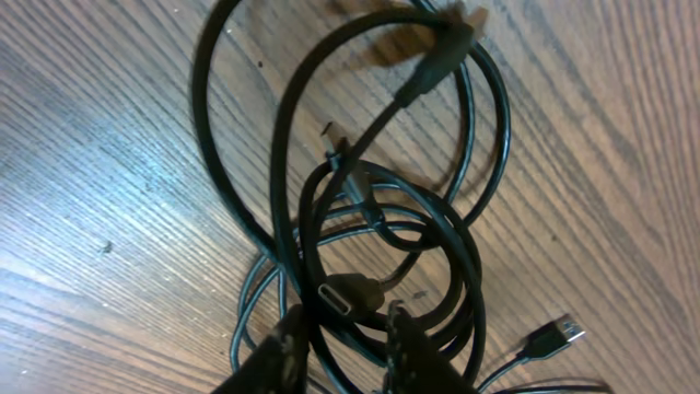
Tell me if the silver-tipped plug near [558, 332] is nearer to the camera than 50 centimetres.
yes
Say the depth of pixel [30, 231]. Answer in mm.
170 millimetres
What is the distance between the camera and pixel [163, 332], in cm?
21.5 centimetres
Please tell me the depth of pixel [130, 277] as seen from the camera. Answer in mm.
191 millimetres
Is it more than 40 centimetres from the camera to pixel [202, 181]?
no
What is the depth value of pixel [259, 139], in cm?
15.9 centimetres
